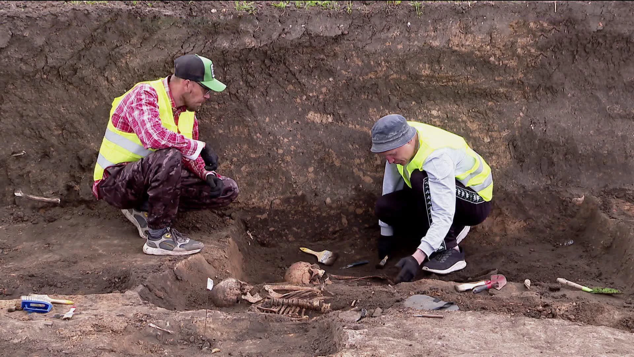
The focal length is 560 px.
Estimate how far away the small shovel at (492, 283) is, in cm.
417.6
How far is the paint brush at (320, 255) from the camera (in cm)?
495.7
